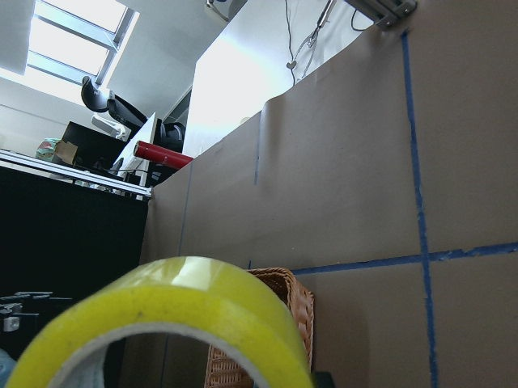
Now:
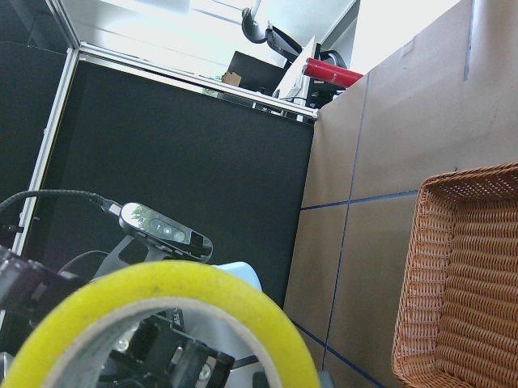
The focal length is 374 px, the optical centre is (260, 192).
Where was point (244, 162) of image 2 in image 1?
[70, 244]
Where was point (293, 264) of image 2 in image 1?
[125, 351]
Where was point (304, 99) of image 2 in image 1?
[145, 171]
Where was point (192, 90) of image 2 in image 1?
[7, 168]
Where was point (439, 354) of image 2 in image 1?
out of view
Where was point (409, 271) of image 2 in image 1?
[210, 364]
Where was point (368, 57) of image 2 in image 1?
[198, 142]
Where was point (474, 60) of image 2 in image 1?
[261, 169]
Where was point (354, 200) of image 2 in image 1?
hidden
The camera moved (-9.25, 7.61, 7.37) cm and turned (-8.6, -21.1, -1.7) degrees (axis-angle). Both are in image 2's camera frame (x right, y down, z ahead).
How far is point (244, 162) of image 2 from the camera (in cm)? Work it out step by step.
In image 1: (70, 244)
Lens distortion: small
Corrected for the turn = (70, 244) rotated by (8.6, 21.1, 1.7) degrees = (222, 181)
Disparity in x = 222 - 244 = -22 px
Pixels from centre = 222 - 260 = -38 px
Depth = (focal length × move right - pixels from centre × move ahead) / disparity = (374 × (-9.25) - (-38) × 7.37) / (-22) = (-3459.5 - (-280.06)) / (-22) = -3179.44 / (-22) = 144.5 cm
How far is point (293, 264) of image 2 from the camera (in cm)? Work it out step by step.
In image 1: (125, 351)
Lens distortion: small
Corrected for the turn = (125, 351) rotated by (8.6, 21.1, 1.7) degrees = (268, 279)
Disparity in x = 268 - 293 = -25 px
Pixels from centre = 268 - 260 = 8 px
Depth = (focal length × move right - pixels from centre × move ahead) / disparity = (374 × (-9.25) - 8 × 7.37) / (-25) = (-3459.5 - 58.96) / (-25) = -3518.46 / (-25) = 140.7 cm
